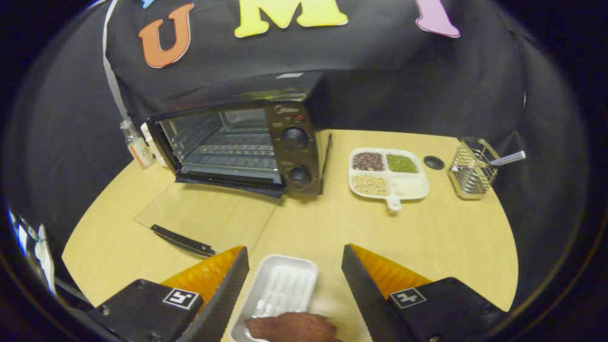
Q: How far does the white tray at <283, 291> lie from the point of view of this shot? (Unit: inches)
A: 7.9
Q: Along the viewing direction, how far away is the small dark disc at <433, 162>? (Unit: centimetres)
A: 38.6
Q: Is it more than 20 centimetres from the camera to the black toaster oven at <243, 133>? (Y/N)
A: Y
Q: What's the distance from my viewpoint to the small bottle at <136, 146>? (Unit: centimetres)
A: 44.8
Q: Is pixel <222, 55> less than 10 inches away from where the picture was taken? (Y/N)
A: N
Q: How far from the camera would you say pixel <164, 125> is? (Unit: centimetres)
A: 33.1
